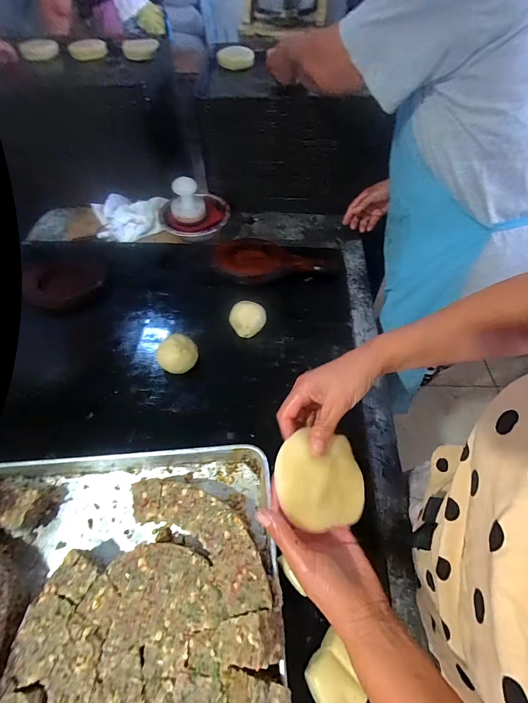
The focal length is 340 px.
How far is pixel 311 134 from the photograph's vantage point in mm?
797

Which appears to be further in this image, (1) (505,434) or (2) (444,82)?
(2) (444,82)

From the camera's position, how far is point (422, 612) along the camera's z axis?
40.6 centimetres

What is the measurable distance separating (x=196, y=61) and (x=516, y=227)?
8.163 feet

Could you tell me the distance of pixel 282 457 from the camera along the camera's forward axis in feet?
1.152

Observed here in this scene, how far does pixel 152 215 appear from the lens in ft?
2.976

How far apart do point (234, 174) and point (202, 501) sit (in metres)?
0.848

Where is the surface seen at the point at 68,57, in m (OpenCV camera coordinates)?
(-0.519, -0.780, 0.892)

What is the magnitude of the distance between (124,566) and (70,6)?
199.6 centimetres

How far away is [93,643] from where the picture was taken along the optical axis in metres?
0.395

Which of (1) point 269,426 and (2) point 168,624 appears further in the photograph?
(1) point 269,426

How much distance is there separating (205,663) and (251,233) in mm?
875

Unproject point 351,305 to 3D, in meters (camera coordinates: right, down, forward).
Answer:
(0.204, -0.108, 0.788)

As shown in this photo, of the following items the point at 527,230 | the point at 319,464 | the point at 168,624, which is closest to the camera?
the point at 319,464

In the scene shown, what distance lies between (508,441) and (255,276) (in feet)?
2.068

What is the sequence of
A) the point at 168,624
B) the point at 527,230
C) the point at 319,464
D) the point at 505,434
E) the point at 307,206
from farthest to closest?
the point at 307,206 > the point at 527,230 > the point at 168,624 > the point at 319,464 > the point at 505,434

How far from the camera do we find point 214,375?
658 millimetres

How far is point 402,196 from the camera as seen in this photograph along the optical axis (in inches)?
25.86

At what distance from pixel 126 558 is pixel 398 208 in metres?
0.755

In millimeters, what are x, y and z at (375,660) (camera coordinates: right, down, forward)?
(86, 238, 260)

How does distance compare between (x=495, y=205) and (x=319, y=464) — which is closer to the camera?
(x=319, y=464)

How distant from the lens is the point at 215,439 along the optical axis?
587 mm

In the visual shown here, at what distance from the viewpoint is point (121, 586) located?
1.393ft
